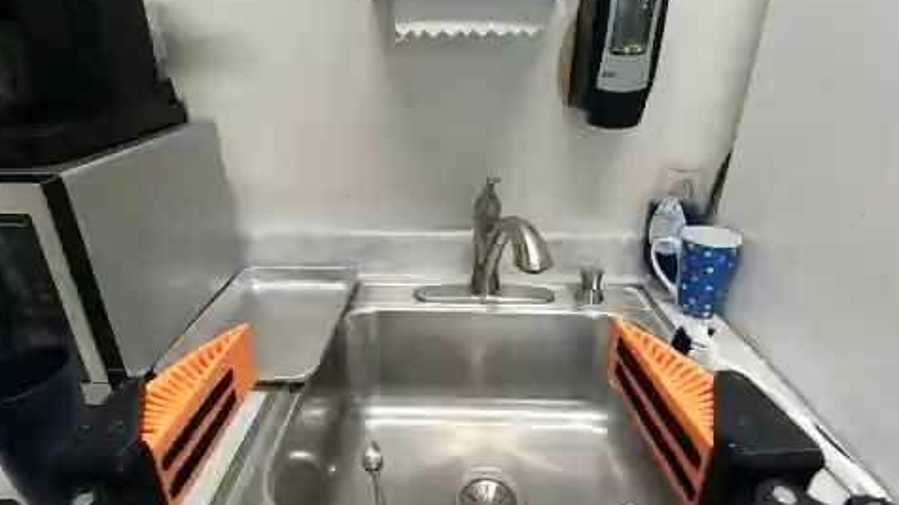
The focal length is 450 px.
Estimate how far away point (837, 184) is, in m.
0.56
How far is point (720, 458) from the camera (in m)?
0.11
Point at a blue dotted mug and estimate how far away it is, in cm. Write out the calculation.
Location: (706, 250)
Opposite edges: (681, 312), (701, 225)
Size in the image = sqrt((701 - 681)**2 + (312 - 225)**2) = 89 px
True size ~ 15.3 cm
Distance from the camera = focal length * true size / size in the image = 450 * 15.3 / 89 = 77.4 cm
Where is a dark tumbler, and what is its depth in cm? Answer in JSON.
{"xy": [25, 403], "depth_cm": 39.4}
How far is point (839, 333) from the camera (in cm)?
55.0
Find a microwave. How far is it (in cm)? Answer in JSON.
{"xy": [93, 256], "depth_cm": 51.8}
